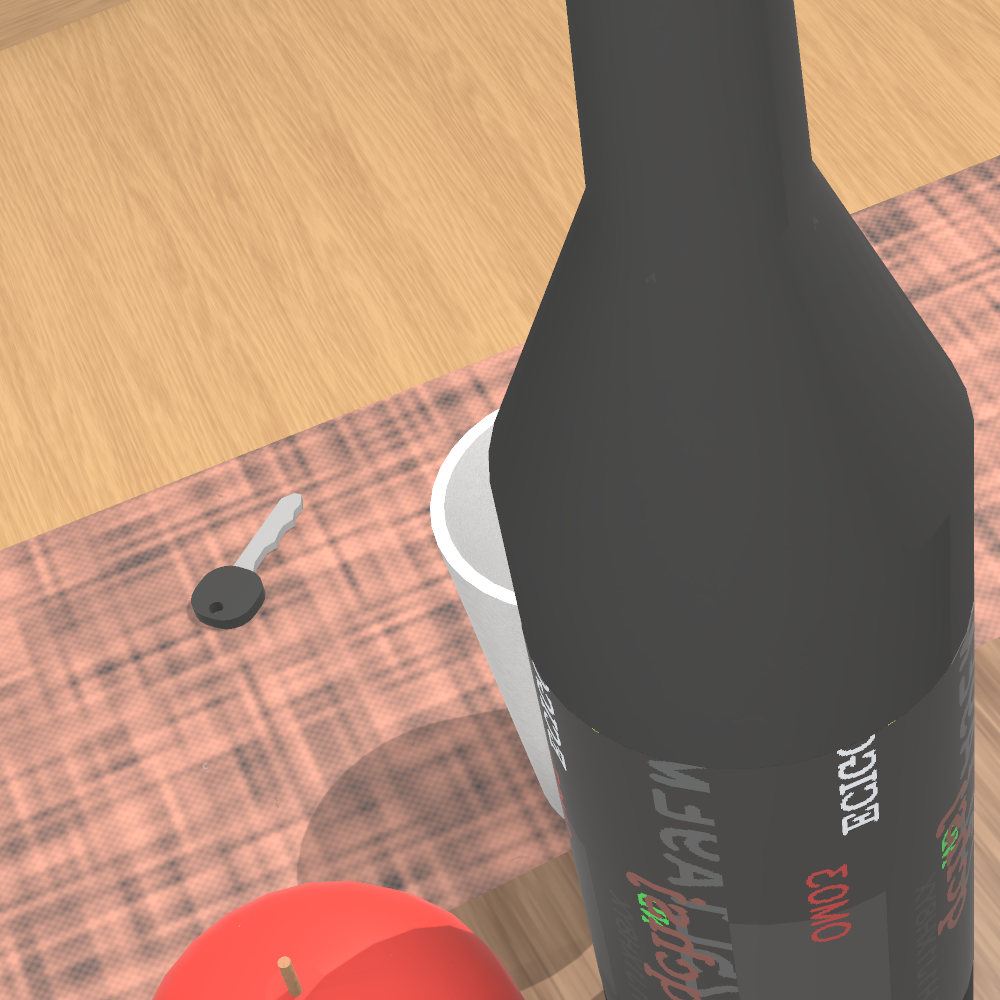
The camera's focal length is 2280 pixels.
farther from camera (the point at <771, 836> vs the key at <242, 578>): key at <242, 578>
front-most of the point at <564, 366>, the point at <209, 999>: point at <564, 366>
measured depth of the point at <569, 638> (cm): 35
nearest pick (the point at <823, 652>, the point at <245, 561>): point at <823, 652>
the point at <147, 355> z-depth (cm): 173
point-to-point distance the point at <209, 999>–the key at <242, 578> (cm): 19
